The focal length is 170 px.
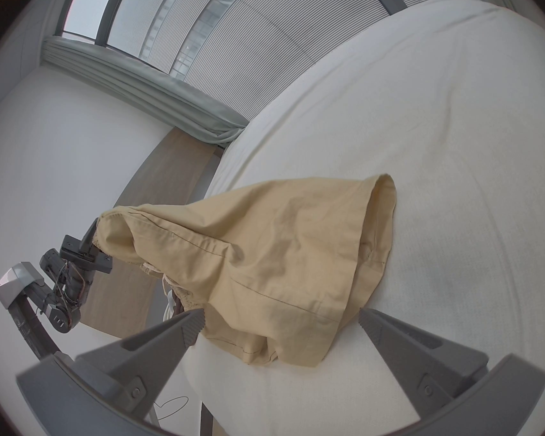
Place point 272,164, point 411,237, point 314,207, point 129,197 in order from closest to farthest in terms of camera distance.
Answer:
point 411,237, point 314,207, point 272,164, point 129,197

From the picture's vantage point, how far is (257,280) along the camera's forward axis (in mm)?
146

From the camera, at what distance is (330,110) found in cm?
32.7

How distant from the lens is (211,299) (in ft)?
0.68

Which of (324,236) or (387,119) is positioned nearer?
(324,236)

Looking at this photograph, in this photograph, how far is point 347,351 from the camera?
0.12m

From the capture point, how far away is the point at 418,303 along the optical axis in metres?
0.09

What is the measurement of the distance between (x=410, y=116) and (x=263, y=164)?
37.9 centimetres

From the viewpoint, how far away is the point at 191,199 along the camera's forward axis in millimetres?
1045

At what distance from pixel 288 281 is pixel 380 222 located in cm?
10.3

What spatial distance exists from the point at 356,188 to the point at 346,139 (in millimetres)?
132

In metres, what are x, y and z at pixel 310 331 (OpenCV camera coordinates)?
(0.030, 0.093, 0.117)

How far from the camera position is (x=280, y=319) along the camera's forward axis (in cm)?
12.2

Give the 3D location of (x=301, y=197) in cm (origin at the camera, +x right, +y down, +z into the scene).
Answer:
(3.4, -2.4, 19.4)

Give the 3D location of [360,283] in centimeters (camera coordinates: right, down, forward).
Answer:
(7.5, 5.6, 12.5)

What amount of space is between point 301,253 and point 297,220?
4.0 cm

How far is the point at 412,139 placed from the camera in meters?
0.15

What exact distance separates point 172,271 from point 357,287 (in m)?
0.23

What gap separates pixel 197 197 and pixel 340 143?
1.02 m

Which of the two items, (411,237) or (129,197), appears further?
(129,197)

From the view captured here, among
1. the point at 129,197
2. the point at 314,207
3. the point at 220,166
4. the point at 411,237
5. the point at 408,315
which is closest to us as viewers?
the point at 408,315

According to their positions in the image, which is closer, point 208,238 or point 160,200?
point 208,238

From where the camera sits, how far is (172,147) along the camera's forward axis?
106.4cm
